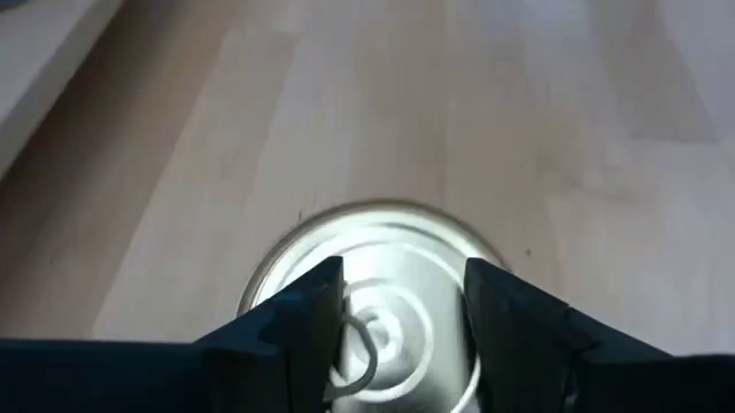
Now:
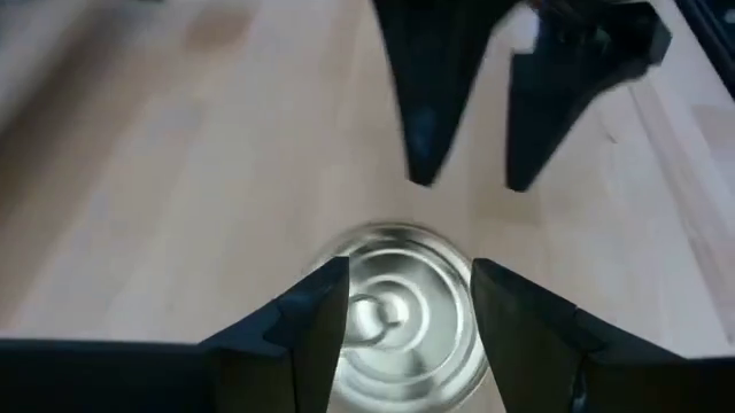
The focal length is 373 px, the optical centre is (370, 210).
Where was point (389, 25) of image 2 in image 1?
moved
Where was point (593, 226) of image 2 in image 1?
out of view
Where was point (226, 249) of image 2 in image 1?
[353, 192]
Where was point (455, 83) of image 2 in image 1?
moved
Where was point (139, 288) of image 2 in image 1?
[263, 237]
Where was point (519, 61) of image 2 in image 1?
moved
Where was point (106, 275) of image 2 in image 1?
[223, 225]
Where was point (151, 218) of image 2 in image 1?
[262, 163]
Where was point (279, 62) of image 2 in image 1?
out of view
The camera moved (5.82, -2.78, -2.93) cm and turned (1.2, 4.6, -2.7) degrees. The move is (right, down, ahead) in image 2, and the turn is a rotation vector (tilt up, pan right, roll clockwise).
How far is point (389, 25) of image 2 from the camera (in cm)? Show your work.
Match in image 1: it moved, so can't triangulate
Depth ~ 12.7 cm
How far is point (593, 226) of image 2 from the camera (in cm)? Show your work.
Match in image 1: out of view, so can't triangulate
Depth ~ 23.2 cm
